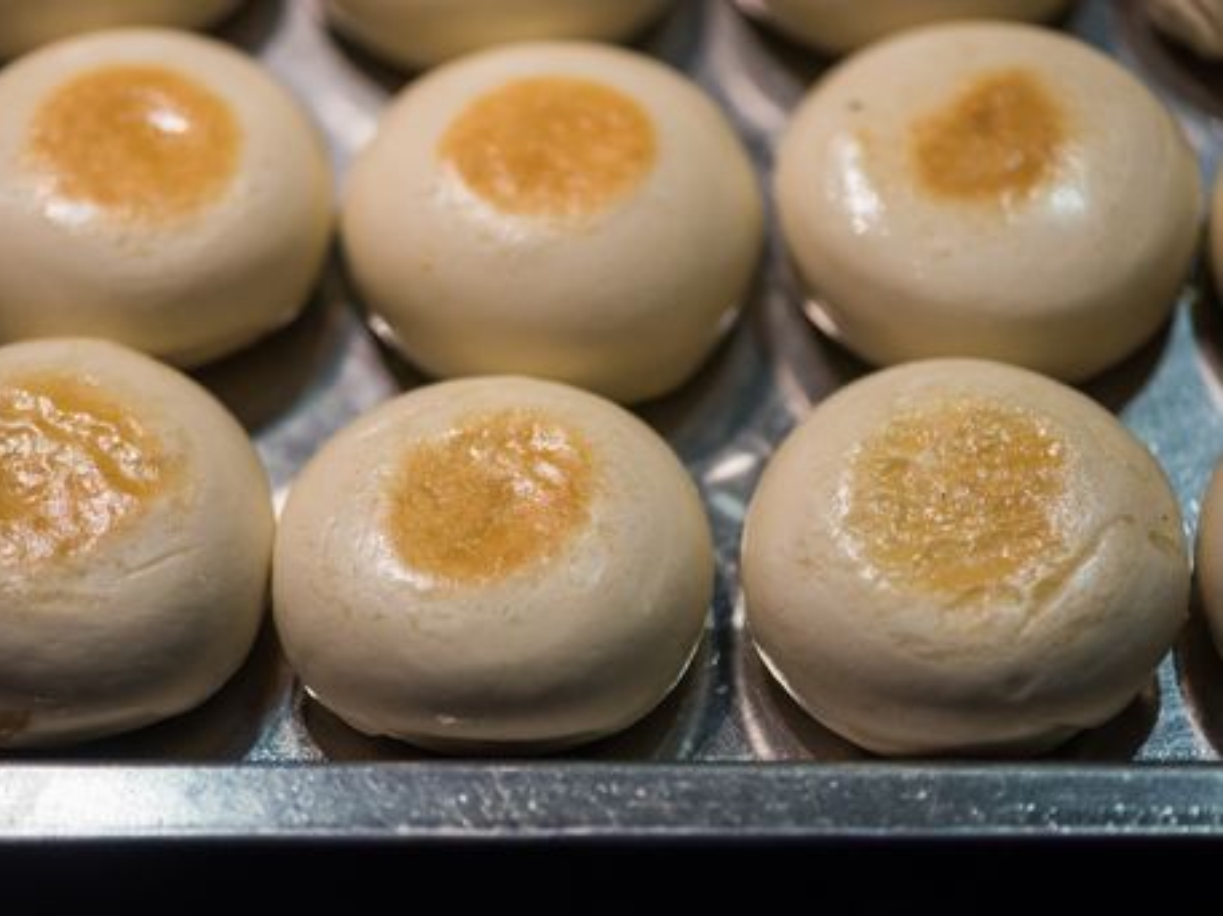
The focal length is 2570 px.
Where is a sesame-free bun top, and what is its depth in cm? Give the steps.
Position in the image: (962, 563)
Edges: (742, 553), (1186, 569)
Apparent span = √((1186 - 742)² + (569 - 553)²) = 444 px
Actual span ≈ 7.0 cm
Distance from the camera = focal length · actual span / apparent span = 2570 · 7.0 / 444 = 40.5 cm
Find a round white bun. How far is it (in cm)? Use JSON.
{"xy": [52, 545], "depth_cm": 40.1}
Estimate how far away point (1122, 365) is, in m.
0.463
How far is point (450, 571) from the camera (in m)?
0.400
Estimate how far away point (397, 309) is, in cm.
45.2
